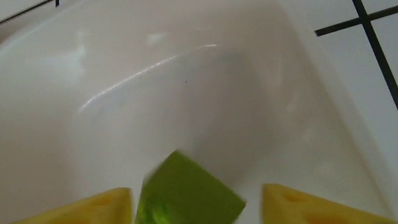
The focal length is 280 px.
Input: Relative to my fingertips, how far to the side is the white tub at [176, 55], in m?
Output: Left: 0.011 m.
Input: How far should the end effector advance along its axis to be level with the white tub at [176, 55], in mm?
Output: 93 mm.
